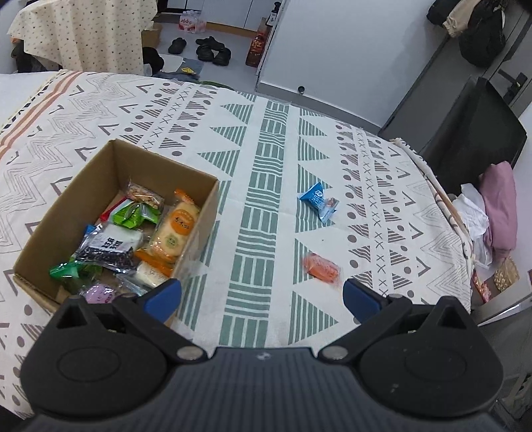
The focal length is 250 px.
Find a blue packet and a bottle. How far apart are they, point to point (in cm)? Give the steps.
Blue packet: at (326, 207), depth ≈ 39.6 cm
Bottle: at (255, 51), depth ≈ 149.1 cm
Difference in the image plane ≈ 122.0 cm
Depth difference = 149.1 - 39.6 = 109.5 cm
Total distance = √(difference in the image plane² + depth difference²) = √(122.0² + 109.5²) = 163.9 cm
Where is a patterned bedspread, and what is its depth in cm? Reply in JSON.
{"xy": [392, 234], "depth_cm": 42.4}
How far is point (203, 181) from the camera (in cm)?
27.0
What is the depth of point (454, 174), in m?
0.551
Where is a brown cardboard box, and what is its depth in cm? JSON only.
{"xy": [120, 162], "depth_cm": 27.3}
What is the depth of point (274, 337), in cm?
27.6
